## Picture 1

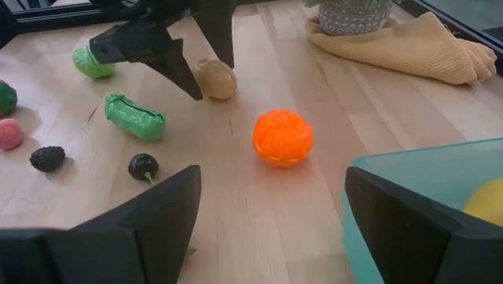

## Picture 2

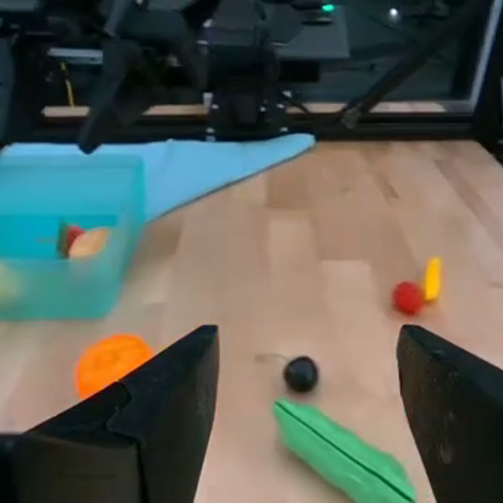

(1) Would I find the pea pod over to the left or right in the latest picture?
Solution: Right.
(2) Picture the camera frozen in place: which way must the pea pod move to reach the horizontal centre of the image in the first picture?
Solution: Right.
